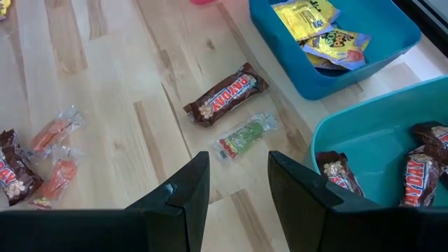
If the image were rotated 180 degrees, which side would the teal bin at column 374, row 17 be on, left or right? -> left
In a selfie-style mirrored version of this photo, is the teal bin at column 374, row 17 on the left side? -> yes
